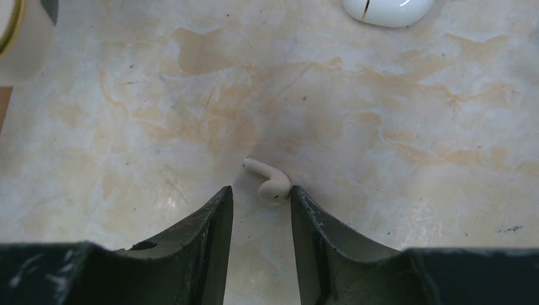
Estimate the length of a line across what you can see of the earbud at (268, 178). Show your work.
Real size ≈ 2.5 cm
Opposite edges: (260, 162), (282, 202)
Size in the image = √((282 - 260)² + (202 - 162)²) = 46 px
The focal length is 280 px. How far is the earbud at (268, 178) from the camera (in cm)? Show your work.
Distance = focal length × real size / size in the image = 280 × 2.5 / 46 = 15.2 cm
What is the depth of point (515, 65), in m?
0.134
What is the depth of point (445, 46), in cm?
14.0
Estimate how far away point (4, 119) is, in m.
0.188
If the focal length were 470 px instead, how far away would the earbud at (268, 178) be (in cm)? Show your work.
Distance = focal length × real size / size in the image = 470 × 2.5 / 46 = 25.5 cm
